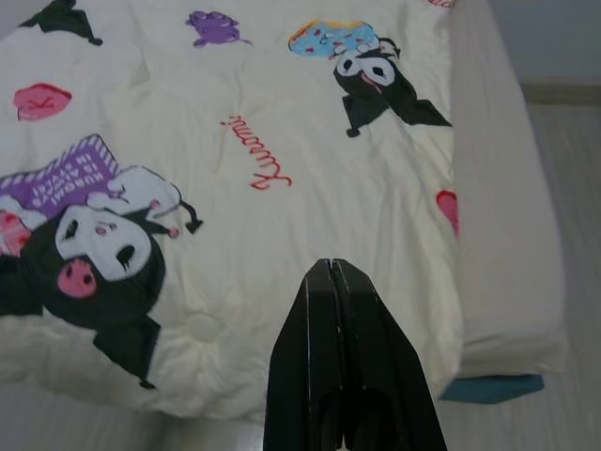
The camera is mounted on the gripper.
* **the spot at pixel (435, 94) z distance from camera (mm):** 561
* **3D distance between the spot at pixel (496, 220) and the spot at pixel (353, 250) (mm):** 214
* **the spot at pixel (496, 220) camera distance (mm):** 484
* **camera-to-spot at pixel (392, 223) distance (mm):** 415
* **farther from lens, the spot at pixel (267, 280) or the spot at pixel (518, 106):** spot at pixel (518, 106)
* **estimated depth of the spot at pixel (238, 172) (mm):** 440
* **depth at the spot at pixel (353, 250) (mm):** 395
